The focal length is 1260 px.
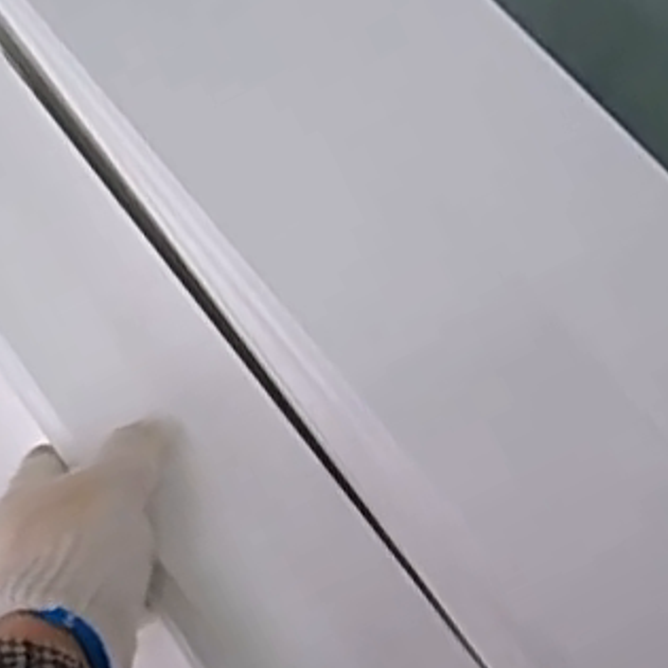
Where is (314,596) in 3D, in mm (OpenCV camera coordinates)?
(-8, 109, 519)

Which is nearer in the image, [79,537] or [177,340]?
[79,537]

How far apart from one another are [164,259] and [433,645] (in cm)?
21.8

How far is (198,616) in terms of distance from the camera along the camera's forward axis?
20.45 inches

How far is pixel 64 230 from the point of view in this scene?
0.59 m

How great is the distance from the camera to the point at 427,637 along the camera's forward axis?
1.675 ft

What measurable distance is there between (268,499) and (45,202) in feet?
0.60

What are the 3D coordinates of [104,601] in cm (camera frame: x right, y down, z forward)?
(-8.5, 9.9, 46.1)

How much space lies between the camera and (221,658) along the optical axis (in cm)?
51.5

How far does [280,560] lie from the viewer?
0.53 meters

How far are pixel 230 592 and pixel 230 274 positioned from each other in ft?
0.51

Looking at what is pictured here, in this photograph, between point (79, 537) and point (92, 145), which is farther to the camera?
point (92, 145)

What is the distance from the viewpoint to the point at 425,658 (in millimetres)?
507

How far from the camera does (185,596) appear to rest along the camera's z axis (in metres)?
0.52

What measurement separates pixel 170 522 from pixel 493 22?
0.26 meters

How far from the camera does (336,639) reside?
511 millimetres

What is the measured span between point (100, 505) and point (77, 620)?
0.158ft

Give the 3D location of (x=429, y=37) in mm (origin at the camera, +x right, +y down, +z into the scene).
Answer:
(43, -133, 574)

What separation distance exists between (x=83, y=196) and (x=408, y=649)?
26.3cm

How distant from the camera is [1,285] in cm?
58.1
